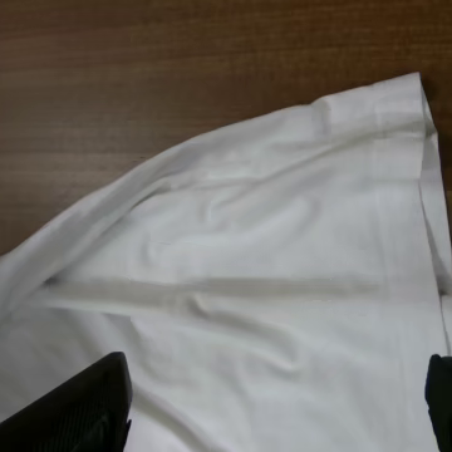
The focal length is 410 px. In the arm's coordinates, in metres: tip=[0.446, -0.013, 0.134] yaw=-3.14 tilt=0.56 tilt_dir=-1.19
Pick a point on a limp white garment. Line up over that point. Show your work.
Limp white garment: pixel (247, 265)
Where the gripper would land: (343, 307)
Error right in the picture: about -0.059 m
Error up in the picture: about 0.024 m
Picture right, in the arm's axes = (cos(yaw), sin(yaw)) = (cos(-3.14), sin(-3.14)) = (-1.000, -0.002)
Picture up, in the arm's axes = (-sin(yaw), cos(yaw)) = (0.002, -1.000)
Move = error right * picture right + error up * picture up = -0.059 * (-1.000, -0.002) + 0.024 * (0.002, -1.000) = (0.059, -0.024) m
New position = tip + move = (0.446, -0.013) + (0.059, -0.024) = (0.505, -0.037) m
Length of the move = sqrt(0.059^2 + (-0.024)^2) = 0.064 m
Lined up already (within 0.02 m)? 0.064 >= 0.02, so no
